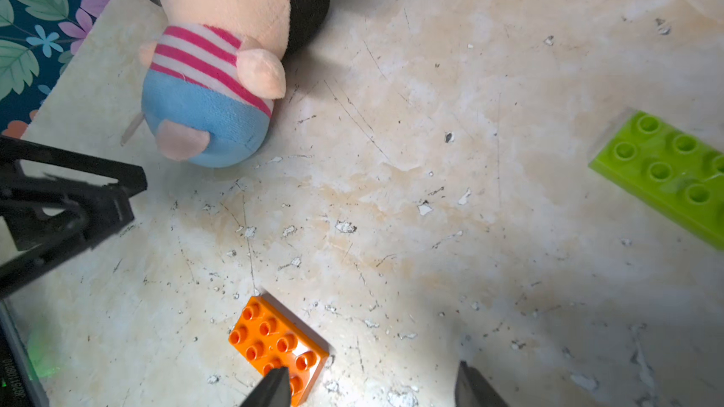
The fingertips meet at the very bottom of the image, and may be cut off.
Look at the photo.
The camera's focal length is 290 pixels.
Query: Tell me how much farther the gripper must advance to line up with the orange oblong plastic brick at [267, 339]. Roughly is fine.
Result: 6 cm
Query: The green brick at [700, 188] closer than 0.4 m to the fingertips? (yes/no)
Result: Yes
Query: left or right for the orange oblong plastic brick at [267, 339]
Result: Left
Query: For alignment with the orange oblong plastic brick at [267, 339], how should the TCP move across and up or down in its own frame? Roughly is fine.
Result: Left: 6 cm, then down: 5 cm
